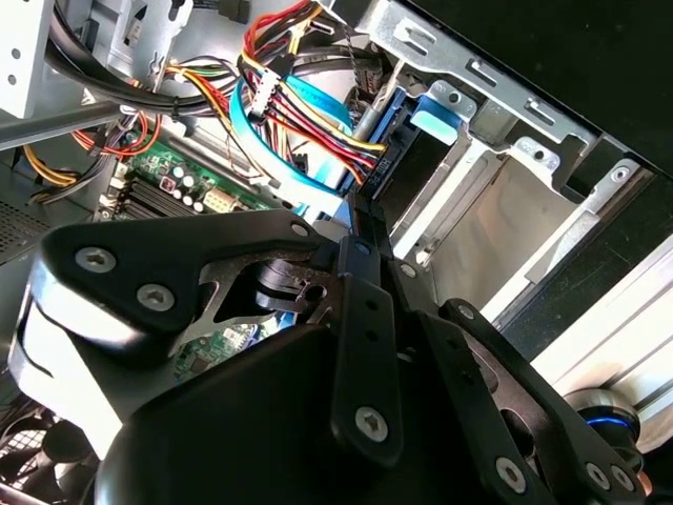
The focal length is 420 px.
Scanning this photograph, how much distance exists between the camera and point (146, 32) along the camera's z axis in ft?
0.78

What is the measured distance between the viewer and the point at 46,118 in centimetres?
22.4

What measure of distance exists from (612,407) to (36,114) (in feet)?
1.56

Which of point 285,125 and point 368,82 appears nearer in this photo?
point 285,125

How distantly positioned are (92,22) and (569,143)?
31.0cm

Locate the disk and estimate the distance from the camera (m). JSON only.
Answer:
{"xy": [407, 167], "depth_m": 0.158}

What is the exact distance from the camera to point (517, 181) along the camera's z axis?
248 mm

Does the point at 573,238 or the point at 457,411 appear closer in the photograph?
the point at 457,411

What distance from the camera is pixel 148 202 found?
1.083ft

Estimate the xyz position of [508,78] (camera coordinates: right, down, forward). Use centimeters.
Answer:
(5.3, -5.2, 12.6)

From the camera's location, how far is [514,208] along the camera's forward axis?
0.23m

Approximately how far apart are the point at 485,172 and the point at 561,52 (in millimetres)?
191

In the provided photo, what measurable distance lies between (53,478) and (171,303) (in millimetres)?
339

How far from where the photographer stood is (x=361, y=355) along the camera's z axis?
78mm

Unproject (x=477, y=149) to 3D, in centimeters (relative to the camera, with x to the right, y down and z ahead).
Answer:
(5.2, -3.7, 15.1)

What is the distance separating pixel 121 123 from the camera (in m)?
0.29

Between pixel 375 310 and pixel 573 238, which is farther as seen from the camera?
pixel 573 238

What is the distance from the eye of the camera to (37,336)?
0.240 feet
